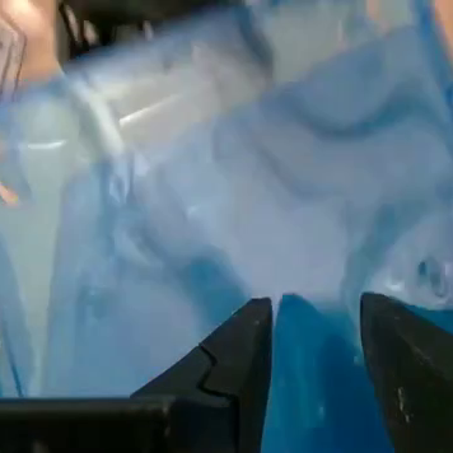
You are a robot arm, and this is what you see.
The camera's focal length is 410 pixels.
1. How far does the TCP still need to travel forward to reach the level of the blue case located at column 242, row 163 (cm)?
5.9cm
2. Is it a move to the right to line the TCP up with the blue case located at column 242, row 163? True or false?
false
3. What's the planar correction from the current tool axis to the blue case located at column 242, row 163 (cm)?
left: 2.3cm; up: 2.7cm
